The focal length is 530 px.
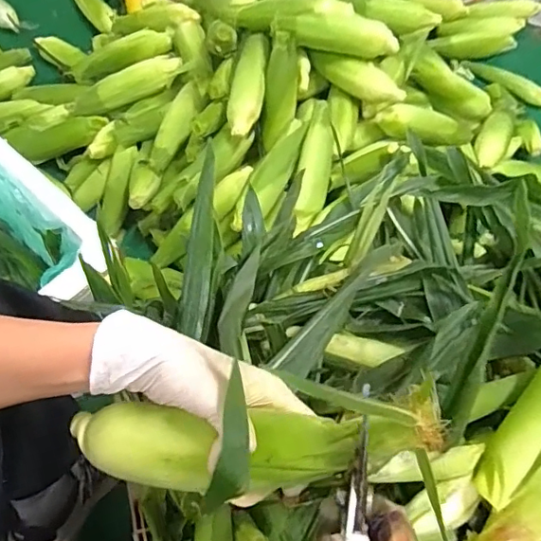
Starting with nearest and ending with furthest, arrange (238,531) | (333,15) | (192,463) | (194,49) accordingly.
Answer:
1. (192,463)
2. (238,531)
3. (333,15)
4. (194,49)

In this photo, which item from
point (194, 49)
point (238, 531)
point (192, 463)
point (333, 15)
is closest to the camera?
point (192, 463)

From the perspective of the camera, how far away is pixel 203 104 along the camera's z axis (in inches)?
38.46

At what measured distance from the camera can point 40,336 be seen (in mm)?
328

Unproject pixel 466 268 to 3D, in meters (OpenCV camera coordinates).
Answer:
(0.198, 0.002, 0.597)

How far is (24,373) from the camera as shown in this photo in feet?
1.052

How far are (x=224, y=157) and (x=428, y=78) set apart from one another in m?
0.468

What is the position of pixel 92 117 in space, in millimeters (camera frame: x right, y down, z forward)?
(-365, -306, 1059)

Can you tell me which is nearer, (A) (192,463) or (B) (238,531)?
(A) (192,463)

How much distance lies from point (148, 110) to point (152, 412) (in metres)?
0.840

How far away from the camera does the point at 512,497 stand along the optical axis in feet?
1.393

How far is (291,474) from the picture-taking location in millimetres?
303

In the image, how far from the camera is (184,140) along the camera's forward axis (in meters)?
0.978

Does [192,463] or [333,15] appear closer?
[192,463]

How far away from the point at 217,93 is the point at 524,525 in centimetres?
79.7

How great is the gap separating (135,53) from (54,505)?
2.903ft

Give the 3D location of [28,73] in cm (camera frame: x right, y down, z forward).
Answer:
(-55.8, -44.8, 118.7)

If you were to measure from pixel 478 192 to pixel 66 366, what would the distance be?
46.4 cm

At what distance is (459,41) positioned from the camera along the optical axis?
4.795 ft

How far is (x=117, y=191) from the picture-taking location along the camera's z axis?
1009 mm

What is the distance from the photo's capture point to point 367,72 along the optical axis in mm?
998

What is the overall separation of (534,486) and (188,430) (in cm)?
26.8

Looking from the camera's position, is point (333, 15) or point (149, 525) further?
point (333, 15)
